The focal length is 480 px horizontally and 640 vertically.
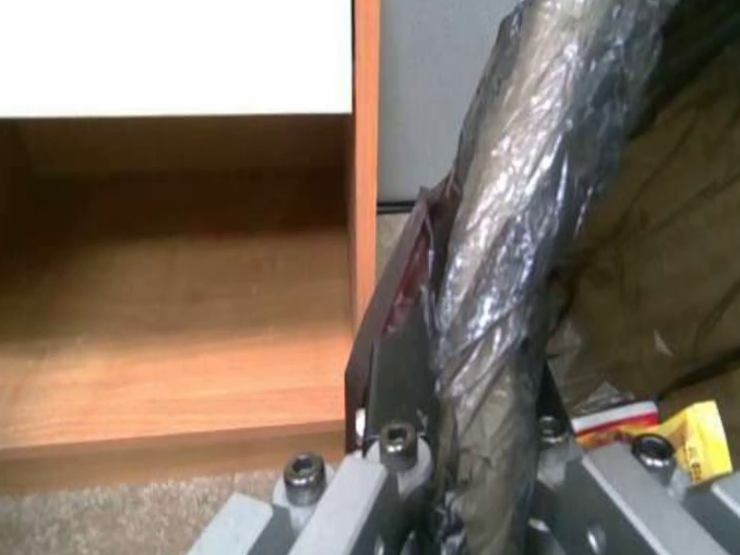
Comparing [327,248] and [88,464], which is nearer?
[88,464]

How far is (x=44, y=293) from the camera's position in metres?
0.493

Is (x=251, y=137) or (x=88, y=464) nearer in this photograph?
(x=88, y=464)

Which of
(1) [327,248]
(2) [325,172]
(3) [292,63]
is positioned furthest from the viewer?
(2) [325,172]

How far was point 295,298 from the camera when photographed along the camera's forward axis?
0.500 m

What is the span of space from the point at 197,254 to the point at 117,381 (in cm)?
13.5

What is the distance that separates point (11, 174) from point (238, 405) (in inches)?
13.98

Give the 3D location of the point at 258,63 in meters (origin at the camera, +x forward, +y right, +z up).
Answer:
(0.203, -0.044, 0.064)

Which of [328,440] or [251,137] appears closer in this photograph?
[328,440]

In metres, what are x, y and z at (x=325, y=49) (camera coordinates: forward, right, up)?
(0.200, -0.017, 0.068)

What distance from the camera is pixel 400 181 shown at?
661 millimetres

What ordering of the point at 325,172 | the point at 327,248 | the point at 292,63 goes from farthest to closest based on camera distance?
the point at 325,172, the point at 327,248, the point at 292,63

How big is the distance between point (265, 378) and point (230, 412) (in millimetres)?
37

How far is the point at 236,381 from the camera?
0.438 meters

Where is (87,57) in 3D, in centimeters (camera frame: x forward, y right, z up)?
(19.9, -10.9, 6.4)

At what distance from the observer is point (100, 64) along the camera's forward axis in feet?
0.659

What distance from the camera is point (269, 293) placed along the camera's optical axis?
1.649ft

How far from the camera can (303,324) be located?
0.480 meters

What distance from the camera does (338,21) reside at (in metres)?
0.194

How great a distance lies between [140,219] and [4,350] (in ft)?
0.534

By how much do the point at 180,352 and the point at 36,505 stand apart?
0.155 meters

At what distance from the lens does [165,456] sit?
437 mm
